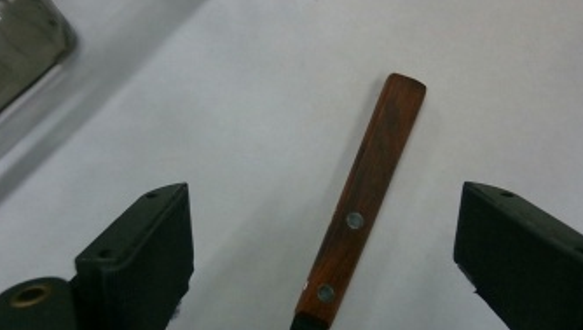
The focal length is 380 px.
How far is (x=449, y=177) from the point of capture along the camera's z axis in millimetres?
148

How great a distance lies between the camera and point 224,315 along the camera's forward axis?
131 mm

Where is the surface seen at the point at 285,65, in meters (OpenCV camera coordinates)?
(-0.003, -0.041, 0.156)

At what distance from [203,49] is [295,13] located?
42mm

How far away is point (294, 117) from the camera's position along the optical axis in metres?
0.151

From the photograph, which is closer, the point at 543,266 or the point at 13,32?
the point at 543,266

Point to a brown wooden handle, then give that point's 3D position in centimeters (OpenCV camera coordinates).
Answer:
(367,182), at (2.7, 0.6, 13.6)

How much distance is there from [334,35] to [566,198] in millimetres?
115

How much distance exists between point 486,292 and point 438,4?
0.130 meters

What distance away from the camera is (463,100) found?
0.157m

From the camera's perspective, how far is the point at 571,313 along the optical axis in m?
0.064

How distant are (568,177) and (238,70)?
5.52 inches

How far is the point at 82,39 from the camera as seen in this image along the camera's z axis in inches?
6.05

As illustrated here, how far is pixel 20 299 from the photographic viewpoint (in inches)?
2.42

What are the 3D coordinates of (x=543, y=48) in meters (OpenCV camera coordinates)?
(0.110, -0.051, 0.165)

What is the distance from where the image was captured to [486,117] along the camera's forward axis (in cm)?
15.6

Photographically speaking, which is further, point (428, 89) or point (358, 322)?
point (428, 89)

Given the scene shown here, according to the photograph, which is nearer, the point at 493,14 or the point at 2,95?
the point at 2,95
